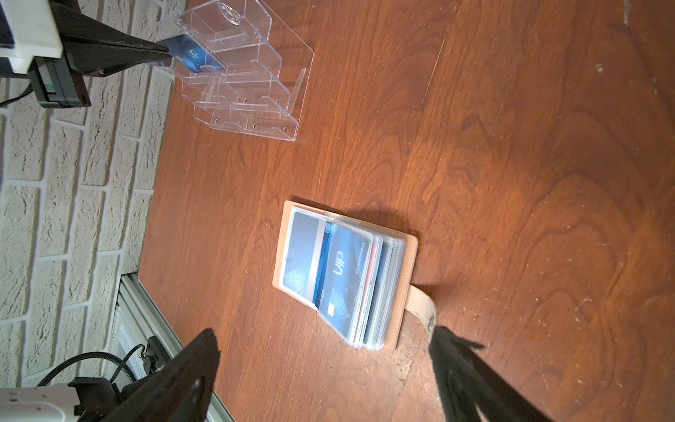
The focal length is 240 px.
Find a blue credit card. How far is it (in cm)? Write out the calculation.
Pixel: (345, 270)
Opposite edges: (334, 328), (352, 232)
Size in pixels = sqrt((352 - 334)**2 + (328 - 232)**2) = 98 px
Physical size ~ 8.7 cm
Distance from the camera = focal length * physical size / size in pixels = 240 * 8.7 / 98 = 21.3 cm
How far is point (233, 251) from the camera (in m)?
0.36
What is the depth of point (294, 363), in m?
0.29
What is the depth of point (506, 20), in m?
0.18
